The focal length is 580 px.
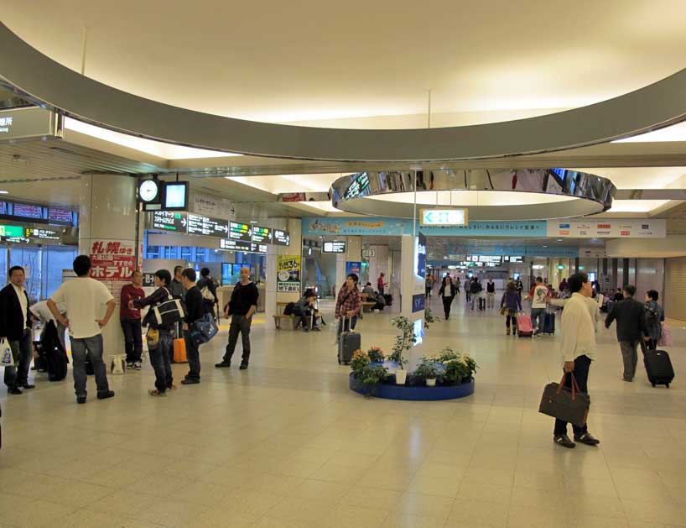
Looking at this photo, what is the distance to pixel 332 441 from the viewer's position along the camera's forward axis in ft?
18.1

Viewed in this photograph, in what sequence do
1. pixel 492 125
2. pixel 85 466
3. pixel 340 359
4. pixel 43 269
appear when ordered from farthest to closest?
pixel 43 269
pixel 340 359
pixel 492 125
pixel 85 466

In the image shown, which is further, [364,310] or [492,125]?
[364,310]

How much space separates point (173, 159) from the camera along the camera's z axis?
9859mm

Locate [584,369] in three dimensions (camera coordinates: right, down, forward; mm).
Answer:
(2298, 1007, 5504)

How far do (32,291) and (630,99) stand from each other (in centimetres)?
2184

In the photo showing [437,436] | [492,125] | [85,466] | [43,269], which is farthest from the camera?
[43,269]

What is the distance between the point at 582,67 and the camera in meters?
6.38

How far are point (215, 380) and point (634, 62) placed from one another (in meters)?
6.67

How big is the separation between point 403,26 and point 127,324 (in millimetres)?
6690

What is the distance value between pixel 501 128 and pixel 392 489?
15.1ft

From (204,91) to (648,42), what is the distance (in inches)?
205

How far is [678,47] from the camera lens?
570cm

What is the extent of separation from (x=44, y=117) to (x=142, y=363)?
17.1 ft

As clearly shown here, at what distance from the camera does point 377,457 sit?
501 cm

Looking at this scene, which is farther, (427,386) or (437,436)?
(427,386)

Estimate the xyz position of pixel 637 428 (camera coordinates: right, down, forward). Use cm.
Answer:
(317, 177, 620)

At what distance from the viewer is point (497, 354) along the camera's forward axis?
1188cm

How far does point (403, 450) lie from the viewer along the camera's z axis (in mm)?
5254

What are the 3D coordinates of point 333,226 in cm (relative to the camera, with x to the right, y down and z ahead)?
(-31, -123, 1884)

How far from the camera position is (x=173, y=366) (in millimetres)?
9664

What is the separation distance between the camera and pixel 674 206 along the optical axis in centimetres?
1448

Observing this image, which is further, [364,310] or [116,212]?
[364,310]
